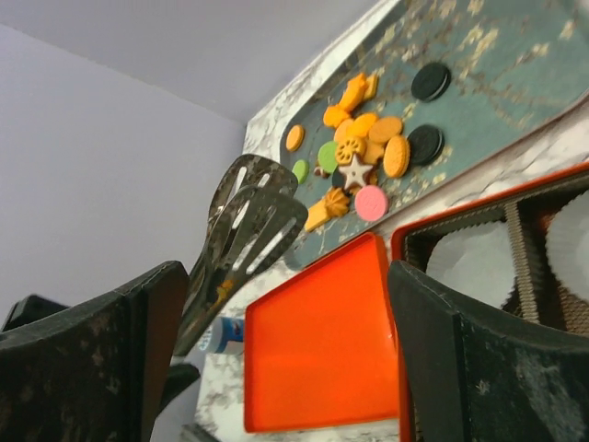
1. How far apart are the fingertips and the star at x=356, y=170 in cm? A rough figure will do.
Around 32 centimetres, I'd say.
